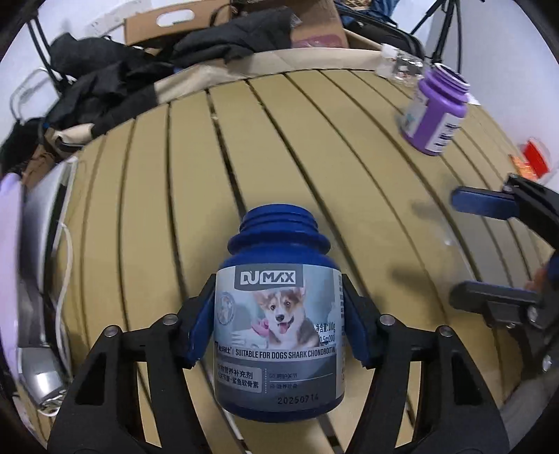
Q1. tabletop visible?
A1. yep

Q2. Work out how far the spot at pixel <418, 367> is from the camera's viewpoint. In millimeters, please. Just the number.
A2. 105

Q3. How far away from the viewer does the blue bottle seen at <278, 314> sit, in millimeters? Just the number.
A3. 72

